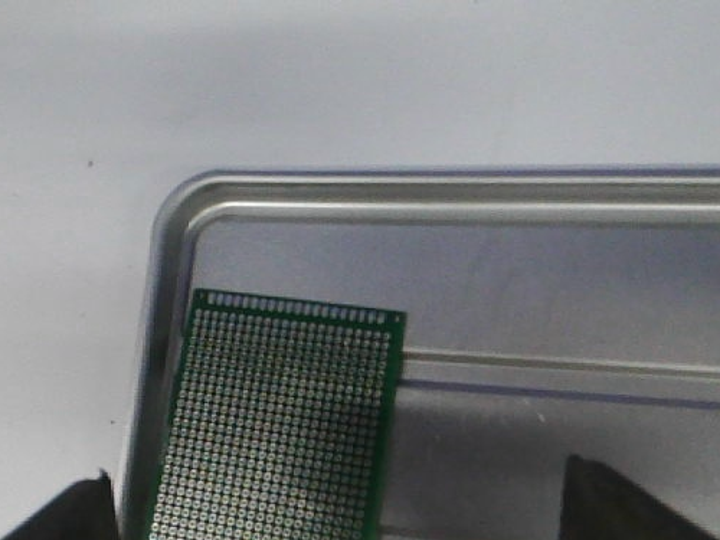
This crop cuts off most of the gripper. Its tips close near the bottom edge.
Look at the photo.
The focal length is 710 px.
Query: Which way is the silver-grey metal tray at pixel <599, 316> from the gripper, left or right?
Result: Right
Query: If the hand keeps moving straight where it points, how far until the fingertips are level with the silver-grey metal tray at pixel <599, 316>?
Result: 71 millimeters
